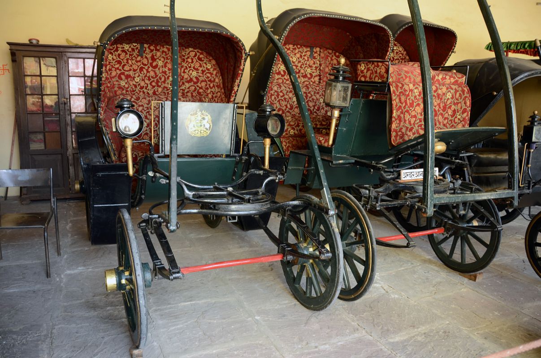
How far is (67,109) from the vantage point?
507 centimetres

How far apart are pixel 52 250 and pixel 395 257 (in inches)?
116

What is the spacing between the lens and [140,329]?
1.92 m

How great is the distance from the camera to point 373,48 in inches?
175

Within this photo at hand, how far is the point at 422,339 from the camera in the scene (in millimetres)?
2307

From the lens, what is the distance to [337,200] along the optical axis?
2.77 metres

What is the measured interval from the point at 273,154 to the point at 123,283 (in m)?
2.12

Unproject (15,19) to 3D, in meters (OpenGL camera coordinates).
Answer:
(-3.18, 2.00, -5.11)

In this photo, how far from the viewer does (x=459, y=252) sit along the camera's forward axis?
3637mm

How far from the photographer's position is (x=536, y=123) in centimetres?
324

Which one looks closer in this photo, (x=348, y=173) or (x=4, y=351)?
(x=4, y=351)

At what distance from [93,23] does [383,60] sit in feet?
13.2

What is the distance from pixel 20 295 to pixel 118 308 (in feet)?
2.37

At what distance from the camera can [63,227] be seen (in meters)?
4.17

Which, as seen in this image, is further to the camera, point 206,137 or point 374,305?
point 206,137

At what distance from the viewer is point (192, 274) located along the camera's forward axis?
311 cm

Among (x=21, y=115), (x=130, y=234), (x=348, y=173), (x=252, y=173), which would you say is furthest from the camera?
(x=21, y=115)

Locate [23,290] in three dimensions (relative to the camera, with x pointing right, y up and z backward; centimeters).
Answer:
(-166, -75, -276)

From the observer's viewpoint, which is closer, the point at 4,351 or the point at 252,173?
the point at 4,351

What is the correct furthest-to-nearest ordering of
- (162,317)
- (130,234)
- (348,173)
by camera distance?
(348,173), (162,317), (130,234)

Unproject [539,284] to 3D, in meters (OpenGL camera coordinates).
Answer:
(2.01, -0.79, -3.06)

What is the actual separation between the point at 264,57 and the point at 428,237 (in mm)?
2339

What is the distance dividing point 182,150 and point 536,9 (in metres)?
8.82
